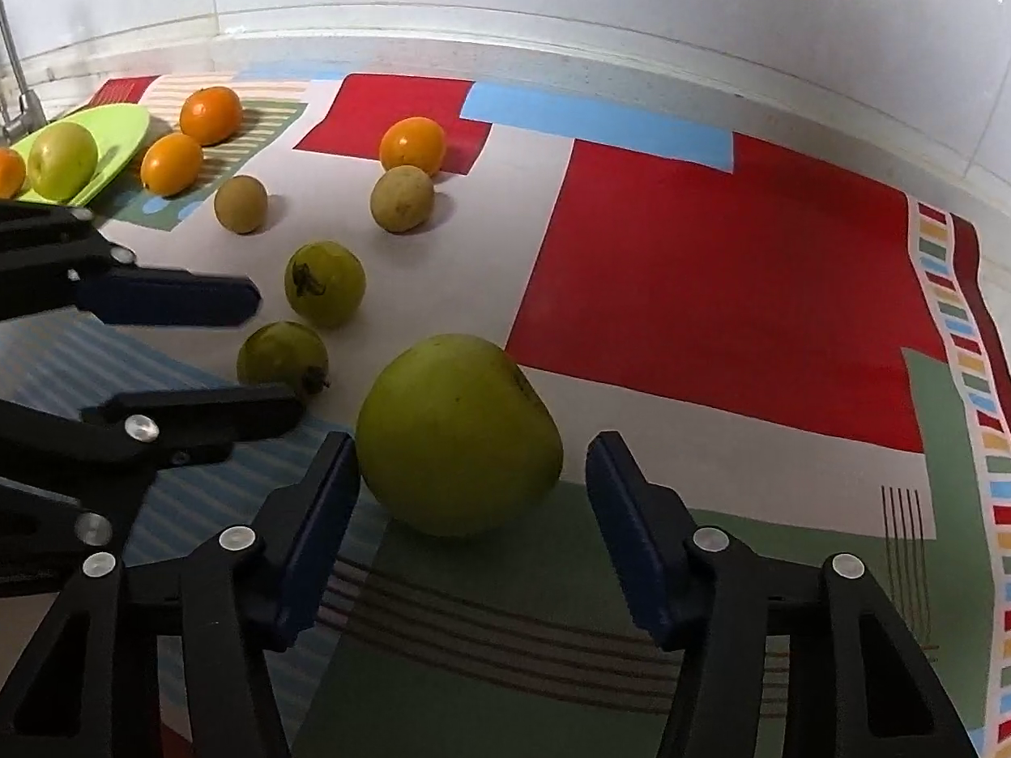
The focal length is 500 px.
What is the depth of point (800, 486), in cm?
12.8
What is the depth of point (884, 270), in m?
0.197
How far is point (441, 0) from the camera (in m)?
0.278
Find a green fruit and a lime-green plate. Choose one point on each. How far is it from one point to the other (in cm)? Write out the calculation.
Green fruit: pixel (458, 445), depth: about 9.8 cm
Lime-green plate: pixel (117, 128), depth: about 27.5 cm
Offset in the image plane: about 29.7 cm
Depth offset = 27.5 - 9.8 = 17.7 cm
Distance = sqrt(offset in the image plane^2 + depth offset^2) = sqrt(29.7^2 + 17.7^2) = 34.6 cm
